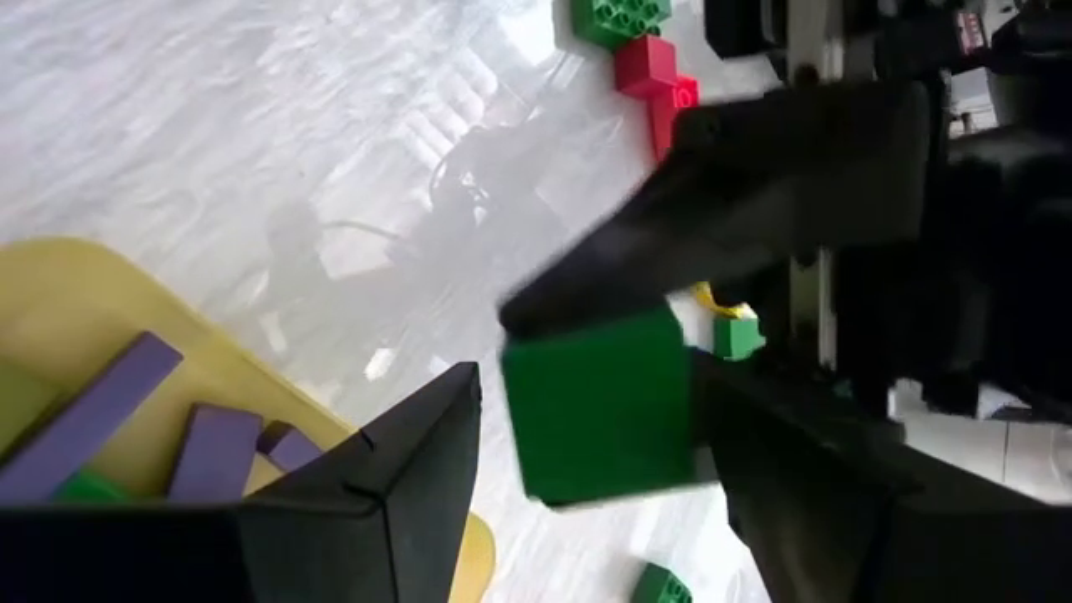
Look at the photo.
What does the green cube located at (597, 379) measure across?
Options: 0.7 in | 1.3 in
1.3 in
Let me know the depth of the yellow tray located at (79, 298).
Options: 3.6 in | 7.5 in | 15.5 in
7.5 in
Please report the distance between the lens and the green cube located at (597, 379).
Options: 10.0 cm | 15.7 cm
10.0 cm
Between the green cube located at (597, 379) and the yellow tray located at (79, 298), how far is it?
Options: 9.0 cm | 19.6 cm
19.6 cm
